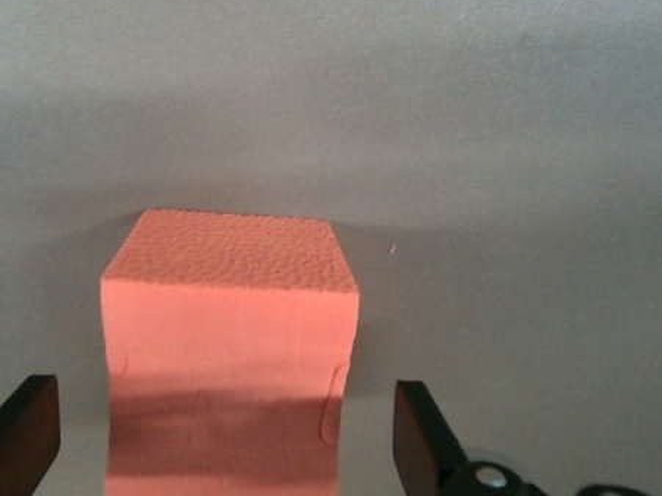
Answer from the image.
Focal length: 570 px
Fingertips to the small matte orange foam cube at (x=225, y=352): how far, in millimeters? about 46 millimeters
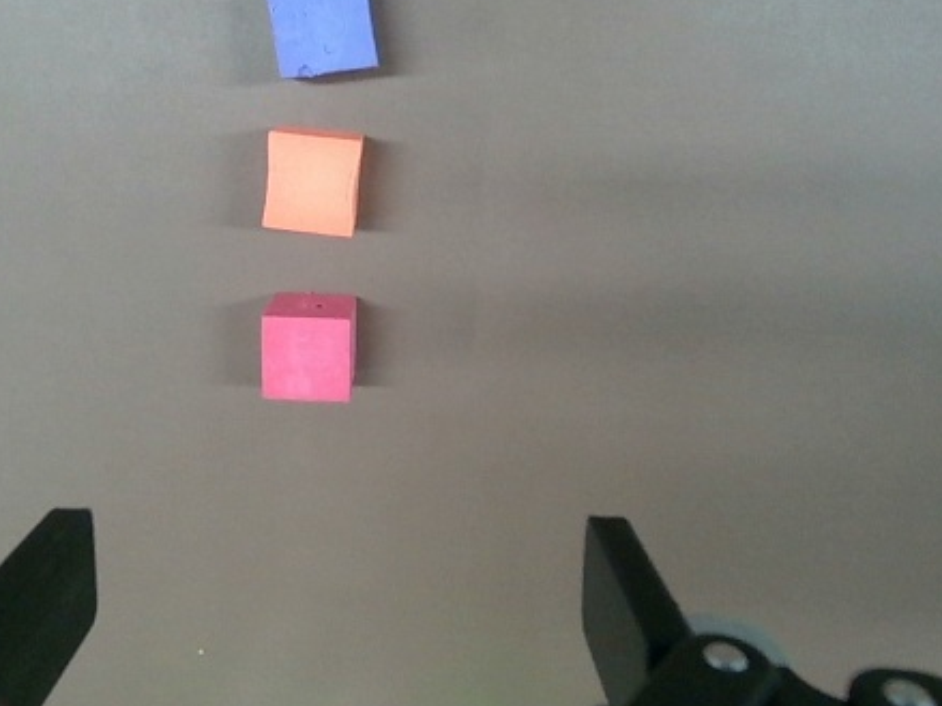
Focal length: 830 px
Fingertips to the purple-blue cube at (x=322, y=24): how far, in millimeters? about 406 millimeters
